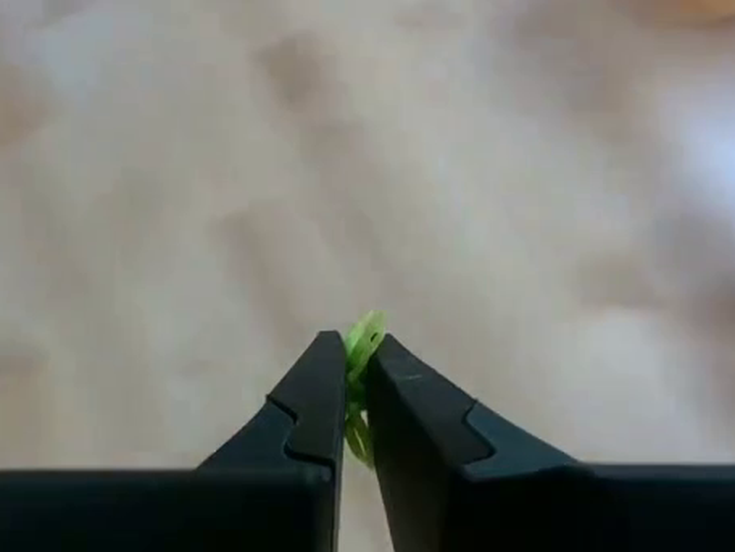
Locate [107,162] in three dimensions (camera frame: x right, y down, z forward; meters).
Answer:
(-0.112, -0.049, 0.215)

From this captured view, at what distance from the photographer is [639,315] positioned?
211 mm

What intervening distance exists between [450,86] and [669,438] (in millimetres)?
162

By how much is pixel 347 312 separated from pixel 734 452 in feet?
0.485

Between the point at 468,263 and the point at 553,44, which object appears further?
the point at 553,44

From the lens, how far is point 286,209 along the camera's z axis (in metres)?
0.214

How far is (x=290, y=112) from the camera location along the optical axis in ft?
0.737

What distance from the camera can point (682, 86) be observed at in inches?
9.30

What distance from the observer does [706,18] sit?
0.244m

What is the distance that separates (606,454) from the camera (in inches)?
7.77

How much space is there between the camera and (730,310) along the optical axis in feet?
0.699

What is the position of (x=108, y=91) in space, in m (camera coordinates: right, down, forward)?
(-0.115, -0.082, 0.223)

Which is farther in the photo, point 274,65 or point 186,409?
point 274,65

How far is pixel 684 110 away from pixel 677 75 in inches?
0.67

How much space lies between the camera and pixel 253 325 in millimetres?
202

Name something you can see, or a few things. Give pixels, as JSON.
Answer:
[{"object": "tiny yellow-green Halloween decoration", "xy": [365, 338]}]

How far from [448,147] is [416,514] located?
0.573ft

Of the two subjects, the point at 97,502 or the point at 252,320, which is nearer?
the point at 97,502
